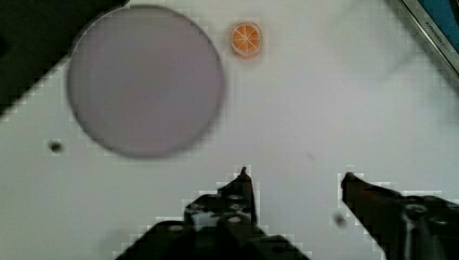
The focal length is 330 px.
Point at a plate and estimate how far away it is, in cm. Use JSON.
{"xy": [145, 81], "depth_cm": 52.4}
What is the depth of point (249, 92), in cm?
54.4
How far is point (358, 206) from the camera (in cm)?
15.8
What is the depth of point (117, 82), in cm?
52.4
